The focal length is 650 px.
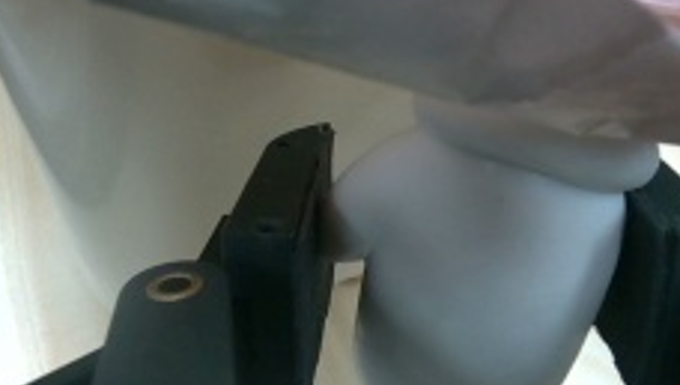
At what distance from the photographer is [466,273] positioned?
82mm

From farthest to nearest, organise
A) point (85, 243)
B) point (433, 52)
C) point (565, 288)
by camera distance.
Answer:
1. point (85, 243)
2. point (565, 288)
3. point (433, 52)

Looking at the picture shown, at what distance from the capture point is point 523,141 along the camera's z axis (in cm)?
7.6

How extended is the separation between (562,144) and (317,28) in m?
0.034

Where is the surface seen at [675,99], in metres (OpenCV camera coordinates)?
(0.035, -0.010, 0.065)

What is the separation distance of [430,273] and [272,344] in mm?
22

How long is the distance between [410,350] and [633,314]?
0.095ft

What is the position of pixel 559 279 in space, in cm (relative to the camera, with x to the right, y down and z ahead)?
(2.8, 1.1, 8.0)

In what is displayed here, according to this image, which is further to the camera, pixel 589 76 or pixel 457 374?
pixel 457 374

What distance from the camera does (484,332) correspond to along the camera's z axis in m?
0.083

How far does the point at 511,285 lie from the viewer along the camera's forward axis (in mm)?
81

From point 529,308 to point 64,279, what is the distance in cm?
23.5

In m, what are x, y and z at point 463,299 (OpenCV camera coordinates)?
(0.016, 0.014, 0.083)

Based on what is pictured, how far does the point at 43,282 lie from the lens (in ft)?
0.890

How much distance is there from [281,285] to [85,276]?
22.3 centimetres

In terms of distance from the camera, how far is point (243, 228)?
76 millimetres

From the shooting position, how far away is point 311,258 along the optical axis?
85 mm

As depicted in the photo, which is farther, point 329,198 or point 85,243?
point 85,243

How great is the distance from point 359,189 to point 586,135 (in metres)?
0.032

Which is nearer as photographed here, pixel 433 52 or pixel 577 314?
pixel 433 52

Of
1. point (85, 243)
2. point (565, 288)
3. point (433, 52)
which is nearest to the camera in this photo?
point (433, 52)

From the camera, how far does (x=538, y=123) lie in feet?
0.243

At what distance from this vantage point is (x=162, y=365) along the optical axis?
6.0cm
